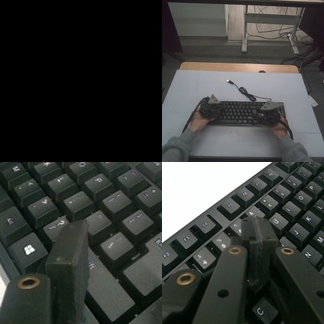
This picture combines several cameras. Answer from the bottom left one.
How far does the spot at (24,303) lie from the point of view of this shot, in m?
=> 0.065 meters.
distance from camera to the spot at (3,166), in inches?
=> 7.0 inches.
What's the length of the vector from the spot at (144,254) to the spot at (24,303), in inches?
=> 3.3 inches.
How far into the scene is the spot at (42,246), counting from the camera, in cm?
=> 14.1 centimeters.
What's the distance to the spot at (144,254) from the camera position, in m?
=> 0.132 meters.
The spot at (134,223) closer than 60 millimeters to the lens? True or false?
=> False.
